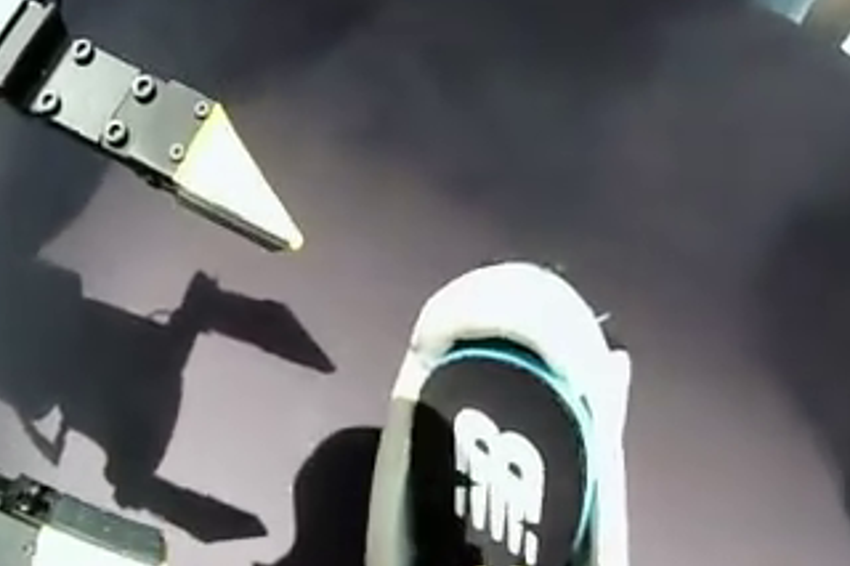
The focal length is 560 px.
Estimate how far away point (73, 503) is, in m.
0.11
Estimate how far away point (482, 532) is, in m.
0.17
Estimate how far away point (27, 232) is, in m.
0.28
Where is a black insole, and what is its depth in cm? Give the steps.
Pixel: (495, 437)
Opposite edges: (412, 473), (587, 468)
Size in the image = sqrt((587 - 412)**2 + (473 - 468)**2) = 175 px
True size ~ 5.3 cm
Distance from the camera = focal length * true size / size in the image = 560 * 5.3 / 175 = 17.0 cm
